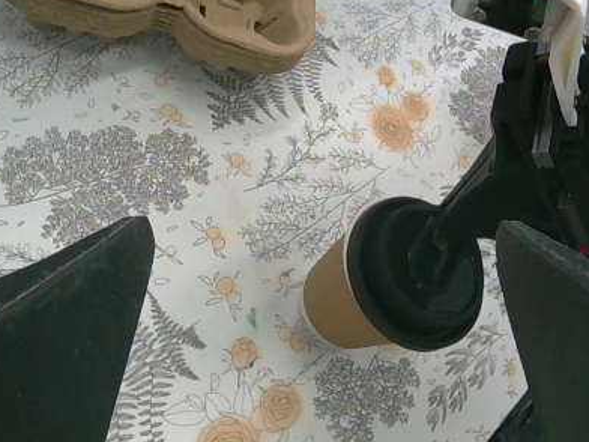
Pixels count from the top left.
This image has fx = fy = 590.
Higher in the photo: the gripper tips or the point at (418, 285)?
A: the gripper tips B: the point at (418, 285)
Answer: A
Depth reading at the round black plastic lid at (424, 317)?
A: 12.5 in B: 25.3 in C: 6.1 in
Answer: A
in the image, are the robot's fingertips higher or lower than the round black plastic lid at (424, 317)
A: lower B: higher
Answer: B
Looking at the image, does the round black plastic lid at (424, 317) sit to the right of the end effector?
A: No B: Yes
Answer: B
